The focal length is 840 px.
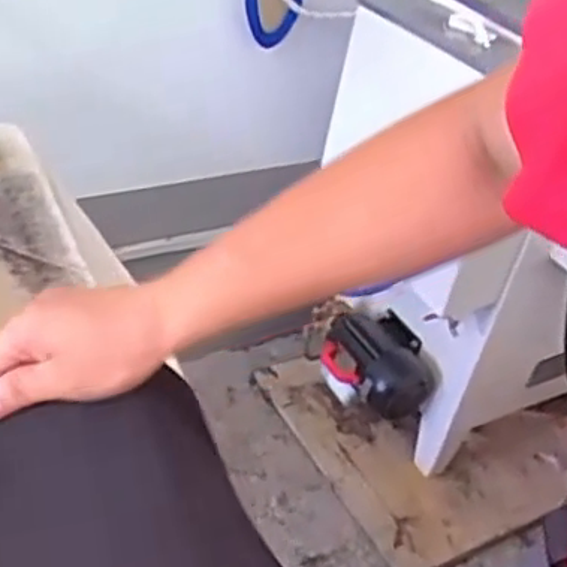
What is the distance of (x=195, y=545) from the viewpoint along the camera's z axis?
1.578 feet

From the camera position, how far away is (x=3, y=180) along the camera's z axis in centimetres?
83.1

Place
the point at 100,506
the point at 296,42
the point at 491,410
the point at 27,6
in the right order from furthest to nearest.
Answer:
the point at 491,410
the point at 296,42
the point at 27,6
the point at 100,506

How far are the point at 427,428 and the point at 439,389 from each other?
0.336ft

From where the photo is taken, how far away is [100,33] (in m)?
1.334

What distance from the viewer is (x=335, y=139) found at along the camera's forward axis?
1617 millimetres

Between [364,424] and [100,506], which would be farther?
[364,424]

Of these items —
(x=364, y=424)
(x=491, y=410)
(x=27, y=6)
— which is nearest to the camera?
(x=27, y=6)

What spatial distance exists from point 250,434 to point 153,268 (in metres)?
0.404

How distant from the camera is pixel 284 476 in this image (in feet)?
5.377

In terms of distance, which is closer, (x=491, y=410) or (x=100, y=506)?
(x=100, y=506)

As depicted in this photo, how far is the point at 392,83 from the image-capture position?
1.582m

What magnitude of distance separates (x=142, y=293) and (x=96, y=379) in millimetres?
58

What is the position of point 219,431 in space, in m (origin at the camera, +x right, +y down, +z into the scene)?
(-0.130, 0.297, 1.707)

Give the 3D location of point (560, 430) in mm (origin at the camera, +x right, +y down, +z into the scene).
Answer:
(593, 313, 1881)

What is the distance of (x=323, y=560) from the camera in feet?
4.985

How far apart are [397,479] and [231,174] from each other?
67.0 centimetres

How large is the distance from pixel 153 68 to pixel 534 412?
3.499ft

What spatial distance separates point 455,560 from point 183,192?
0.823 m

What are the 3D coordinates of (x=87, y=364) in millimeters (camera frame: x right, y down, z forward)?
(-116, 48, 493)

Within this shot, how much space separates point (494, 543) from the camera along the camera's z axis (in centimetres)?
158.2

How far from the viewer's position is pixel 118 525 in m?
0.470

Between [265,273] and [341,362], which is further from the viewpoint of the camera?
[341,362]
